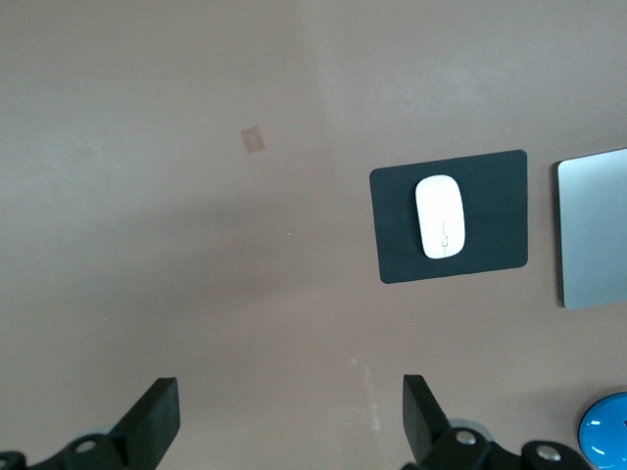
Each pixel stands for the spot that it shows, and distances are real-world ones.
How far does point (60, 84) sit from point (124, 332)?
352 millimetres

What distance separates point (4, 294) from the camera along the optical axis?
557 millimetres

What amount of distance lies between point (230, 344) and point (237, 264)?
0.416 ft

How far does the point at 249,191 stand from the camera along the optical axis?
512 millimetres

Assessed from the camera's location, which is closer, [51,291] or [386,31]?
[386,31]

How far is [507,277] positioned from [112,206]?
56.3 cm

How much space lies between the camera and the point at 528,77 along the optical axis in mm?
470

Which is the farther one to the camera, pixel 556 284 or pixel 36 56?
pixel 556 284

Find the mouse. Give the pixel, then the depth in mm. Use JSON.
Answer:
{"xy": [440, 214], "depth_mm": 501}

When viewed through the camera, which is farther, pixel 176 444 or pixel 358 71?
pixel 176 444

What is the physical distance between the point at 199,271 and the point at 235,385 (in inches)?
7.50

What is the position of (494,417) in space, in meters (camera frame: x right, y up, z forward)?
(0.280, -0.281, 0.593)

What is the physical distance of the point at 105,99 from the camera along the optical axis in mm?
486

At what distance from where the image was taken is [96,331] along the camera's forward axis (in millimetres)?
569

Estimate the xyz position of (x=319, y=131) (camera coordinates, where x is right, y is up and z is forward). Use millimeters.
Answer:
(4, 139, 492)

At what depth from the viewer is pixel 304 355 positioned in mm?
572

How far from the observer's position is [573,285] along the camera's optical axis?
529mm

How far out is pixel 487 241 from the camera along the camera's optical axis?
1.717ft
